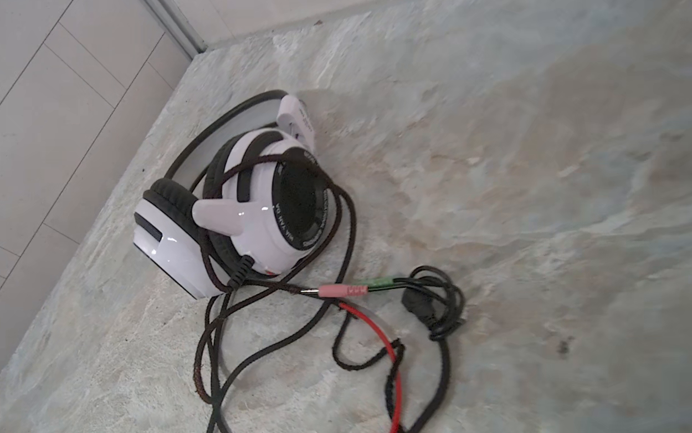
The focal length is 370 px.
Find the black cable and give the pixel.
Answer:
(213, 383)

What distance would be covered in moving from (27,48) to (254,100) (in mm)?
380

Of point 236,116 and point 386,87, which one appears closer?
point 386,87

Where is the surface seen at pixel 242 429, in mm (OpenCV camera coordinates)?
(-75, 145, 244)

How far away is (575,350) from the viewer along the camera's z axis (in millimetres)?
203

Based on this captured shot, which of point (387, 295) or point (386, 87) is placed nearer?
point (387, 295)

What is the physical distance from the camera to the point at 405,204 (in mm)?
292

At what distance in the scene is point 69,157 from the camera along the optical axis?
54.1cm

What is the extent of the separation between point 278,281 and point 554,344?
17.0cm

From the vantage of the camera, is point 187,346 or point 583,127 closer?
point 583,127

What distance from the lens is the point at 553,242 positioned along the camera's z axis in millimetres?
237

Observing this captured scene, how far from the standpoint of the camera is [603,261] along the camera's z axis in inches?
8.72

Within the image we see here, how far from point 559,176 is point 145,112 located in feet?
2.051

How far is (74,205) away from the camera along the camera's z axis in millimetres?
550

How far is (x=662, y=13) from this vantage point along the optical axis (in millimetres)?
292

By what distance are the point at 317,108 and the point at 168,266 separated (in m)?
0.225

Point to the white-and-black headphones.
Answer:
(246,196)

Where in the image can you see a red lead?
(399, 412)

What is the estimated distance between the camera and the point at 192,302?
33.5 cm

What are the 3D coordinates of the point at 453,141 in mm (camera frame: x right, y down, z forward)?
(73, -48, 306)
